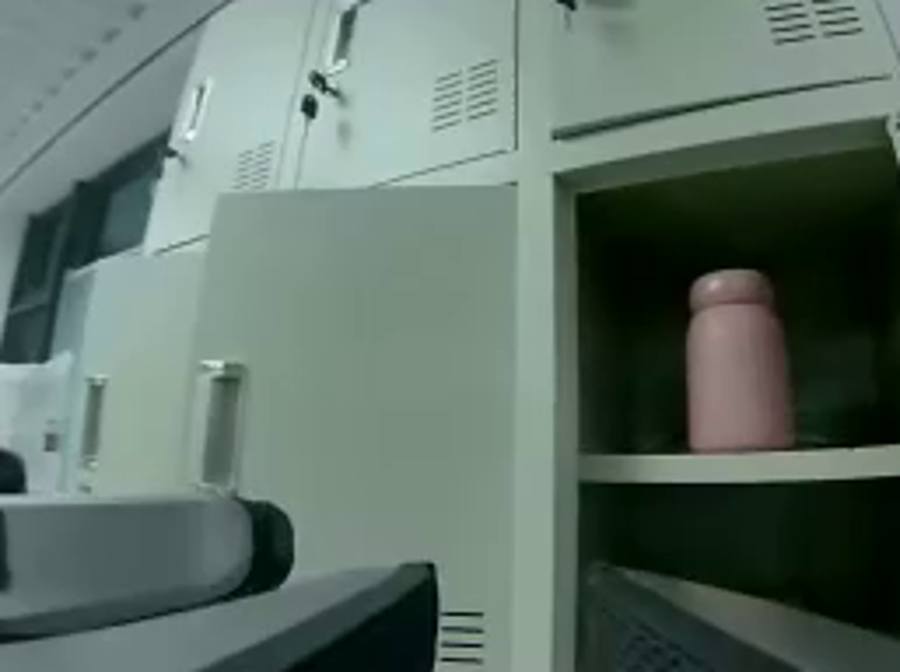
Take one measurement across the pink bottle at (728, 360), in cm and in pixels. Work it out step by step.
True span ≈ 7.1 cm
Endpoints: (688, 360), (786, 360)
Apparent span = 786 − 688 = 98 px
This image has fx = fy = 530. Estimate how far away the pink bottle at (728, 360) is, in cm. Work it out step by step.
Distance from the camera = focal length × true span ÷ apparent span = 530 × 7.1 ÷ 98 = 38.4 cm
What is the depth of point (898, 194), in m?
0.437
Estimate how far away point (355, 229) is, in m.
0.404
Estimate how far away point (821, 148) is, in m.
0.332
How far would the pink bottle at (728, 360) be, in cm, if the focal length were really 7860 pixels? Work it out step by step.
Distance from the camera = focal length × true span ÷ apparent span = 7860 × 7.1 ÷ 98 = 569.4 cm
